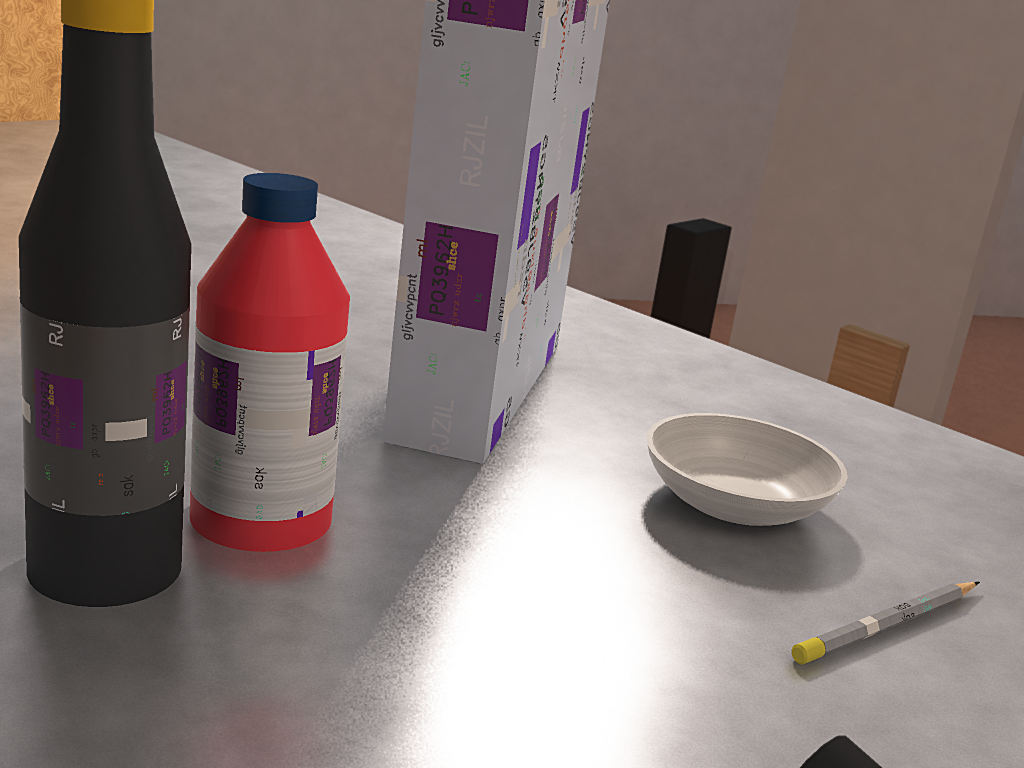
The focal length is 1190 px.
how far between the pencil seen at (x=878, y=622) and the bottle seen at (x=104, y=328)
Answer: Approximately 33.7 cm
how far between the bowl seen at (x=744, y=468) and the point at (x=397, y=177)
Answer: Approximately 310.9 cm
how far between the point at (x=492, y=187) and the point at (x=528, y=145)
Answer: Approximately 2.6 cm
how far between the point at (x=11, y=134) and the point at (x=771, y=334)
Answer: Approximately 193.4 cm
how far between the point at (x=274, y=523) and the point at (x=946, y=572)
Answer: Approximately 32.0 cm
